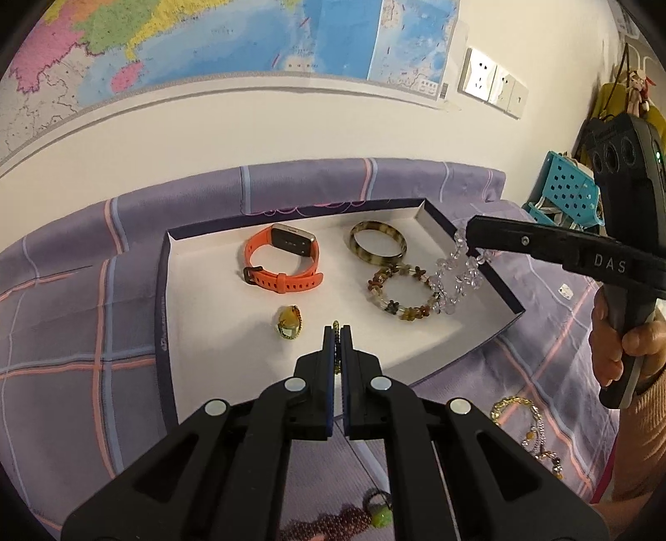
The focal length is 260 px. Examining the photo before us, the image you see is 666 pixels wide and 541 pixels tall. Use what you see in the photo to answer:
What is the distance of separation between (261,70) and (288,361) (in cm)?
27.7

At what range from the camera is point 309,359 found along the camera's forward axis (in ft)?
0.314

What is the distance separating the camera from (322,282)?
0.725 ft

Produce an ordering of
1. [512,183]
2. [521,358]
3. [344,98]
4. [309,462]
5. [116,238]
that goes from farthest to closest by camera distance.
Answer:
[512,183] > [344,98] > [116,238] > [521,358] > [309,462]

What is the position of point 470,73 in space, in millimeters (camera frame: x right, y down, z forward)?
(224, -321, 284)

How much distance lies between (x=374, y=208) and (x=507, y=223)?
0.168 m

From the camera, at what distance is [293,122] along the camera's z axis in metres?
0.263

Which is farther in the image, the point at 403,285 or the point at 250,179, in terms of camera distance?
the point at 250,179

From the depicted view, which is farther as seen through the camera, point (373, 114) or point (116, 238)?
point (373, 114)

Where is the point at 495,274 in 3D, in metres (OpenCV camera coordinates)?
(0.165, 0.005, 0.227)

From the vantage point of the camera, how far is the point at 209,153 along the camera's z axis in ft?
0.794

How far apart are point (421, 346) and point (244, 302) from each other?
146mm

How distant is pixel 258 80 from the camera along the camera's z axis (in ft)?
0.681

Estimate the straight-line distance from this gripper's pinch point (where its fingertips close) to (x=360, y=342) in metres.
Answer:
0.064

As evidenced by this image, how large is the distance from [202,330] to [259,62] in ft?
0.859

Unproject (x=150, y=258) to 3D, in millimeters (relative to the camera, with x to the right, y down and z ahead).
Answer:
(-182, -10, 205)

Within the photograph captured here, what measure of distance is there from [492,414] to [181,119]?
1.313 feet

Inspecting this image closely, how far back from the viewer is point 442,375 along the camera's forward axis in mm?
176

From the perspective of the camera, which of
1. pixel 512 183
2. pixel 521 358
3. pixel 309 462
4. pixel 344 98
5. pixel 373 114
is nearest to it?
pixel 309 462

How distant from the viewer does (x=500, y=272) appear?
27.3 cm

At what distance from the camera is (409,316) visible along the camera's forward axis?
206 mm

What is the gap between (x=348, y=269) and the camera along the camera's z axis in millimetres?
237

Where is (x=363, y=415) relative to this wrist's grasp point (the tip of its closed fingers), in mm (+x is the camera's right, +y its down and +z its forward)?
(9, 10, -62)

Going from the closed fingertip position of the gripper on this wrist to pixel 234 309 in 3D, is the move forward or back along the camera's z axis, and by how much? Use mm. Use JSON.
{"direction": "forward", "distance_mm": 57}

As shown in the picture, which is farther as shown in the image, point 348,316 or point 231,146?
point 231,146

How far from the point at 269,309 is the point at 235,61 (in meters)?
0.247

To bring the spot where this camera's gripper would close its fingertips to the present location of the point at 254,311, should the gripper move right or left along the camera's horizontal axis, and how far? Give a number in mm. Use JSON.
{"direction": "left", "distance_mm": 62}
